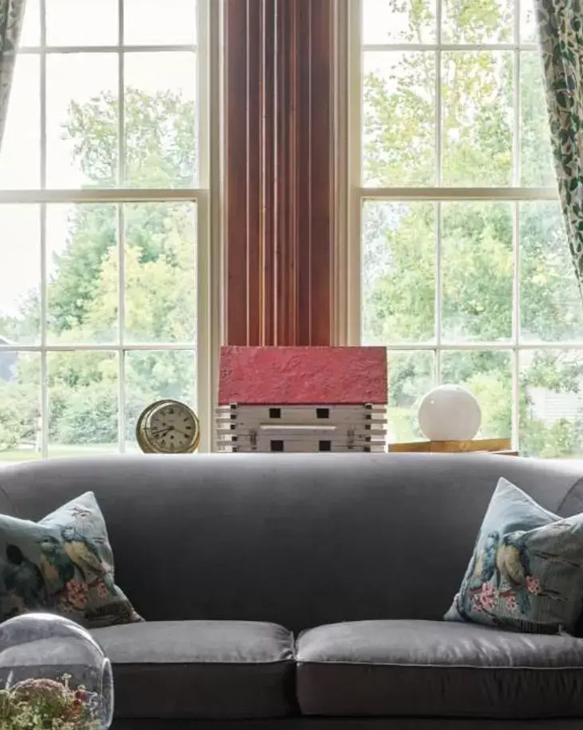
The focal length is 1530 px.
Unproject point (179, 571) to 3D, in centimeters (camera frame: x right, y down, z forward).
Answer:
(-35, 65, 491)

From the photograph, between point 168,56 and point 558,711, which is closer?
point 558,711

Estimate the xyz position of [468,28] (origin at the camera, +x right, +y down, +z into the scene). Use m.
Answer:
(0.67, -1.27, 5.74)

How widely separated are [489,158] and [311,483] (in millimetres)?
1532

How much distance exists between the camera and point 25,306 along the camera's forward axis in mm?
5791

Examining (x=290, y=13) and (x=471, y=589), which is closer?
(x=471, y=589)

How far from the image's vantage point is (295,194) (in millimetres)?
5684

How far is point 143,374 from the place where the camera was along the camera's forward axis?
5796mm

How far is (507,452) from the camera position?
5364mm

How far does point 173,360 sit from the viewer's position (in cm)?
581

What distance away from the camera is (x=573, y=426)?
581 cm

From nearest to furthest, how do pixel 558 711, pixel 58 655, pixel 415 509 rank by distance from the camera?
1. pixel 58 655
2. pixel 558 711
3. pixel 415 509

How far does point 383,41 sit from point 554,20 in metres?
0.68

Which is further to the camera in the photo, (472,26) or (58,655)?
(472,26)

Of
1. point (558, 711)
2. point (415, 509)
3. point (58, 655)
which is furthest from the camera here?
point (415, 509)

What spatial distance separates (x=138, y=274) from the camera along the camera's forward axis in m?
5.80

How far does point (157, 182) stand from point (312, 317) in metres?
0.78

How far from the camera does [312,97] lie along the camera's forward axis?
5674 mm

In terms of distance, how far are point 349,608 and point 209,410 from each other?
46.6 inches

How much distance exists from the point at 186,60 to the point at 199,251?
731 mm

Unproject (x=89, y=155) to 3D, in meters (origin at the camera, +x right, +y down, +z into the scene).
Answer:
(-0.77, -0.79, 5.77)

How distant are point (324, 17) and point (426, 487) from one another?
1.83m

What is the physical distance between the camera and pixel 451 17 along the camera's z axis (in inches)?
226
